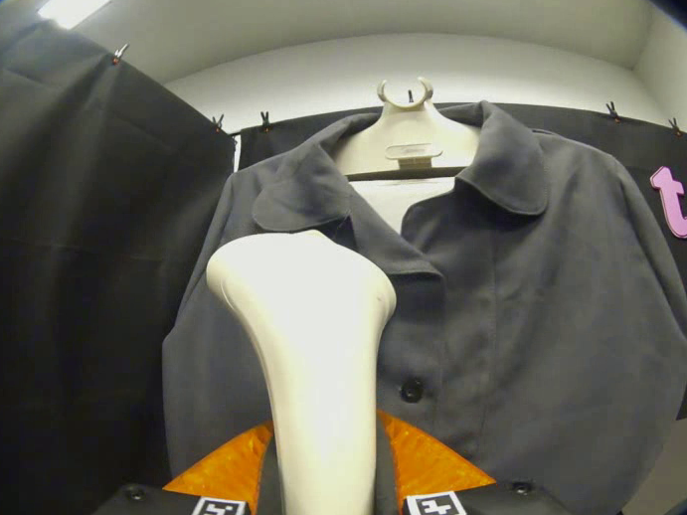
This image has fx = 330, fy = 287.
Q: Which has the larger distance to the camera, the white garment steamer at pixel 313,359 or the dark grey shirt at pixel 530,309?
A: Of the two, the white garment steamer at pixel 313,359 and the dark grey shirt at pixel 530,309, the farther is the dark grey shirt.
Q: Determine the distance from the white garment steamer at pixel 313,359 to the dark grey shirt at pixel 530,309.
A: The distance from the white garment steamer at pixel 313,359 to the dark grey shirt at pixel 530,309 is 15.7cm.
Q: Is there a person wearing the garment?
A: No, nobody is wearing it.
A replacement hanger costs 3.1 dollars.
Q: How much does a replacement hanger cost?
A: 3.1 dollars
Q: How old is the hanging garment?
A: I can't tell the garment's age from a photo.
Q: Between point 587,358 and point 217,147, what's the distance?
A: Measured in 3D, the distance from point 587,358 to point 217,147 is 137.9cm.
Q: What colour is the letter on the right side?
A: Pink
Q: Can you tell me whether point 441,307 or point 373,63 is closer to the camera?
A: Of point 441,307 and point 373,63, nearest the camera position is point 441,307.
